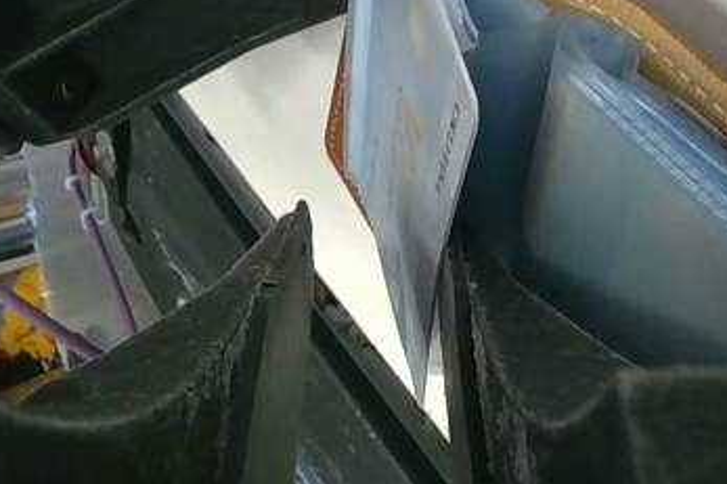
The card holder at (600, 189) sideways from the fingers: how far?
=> About 0.030m to the right.
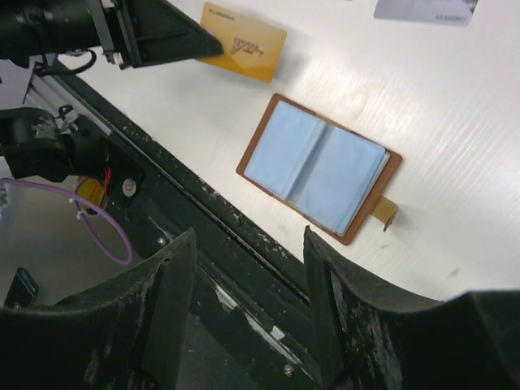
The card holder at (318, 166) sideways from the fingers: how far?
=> About 0.066m to the right.
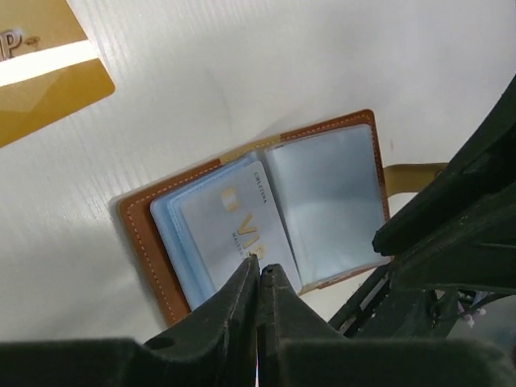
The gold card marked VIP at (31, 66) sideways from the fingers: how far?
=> About 0.084m to the left.
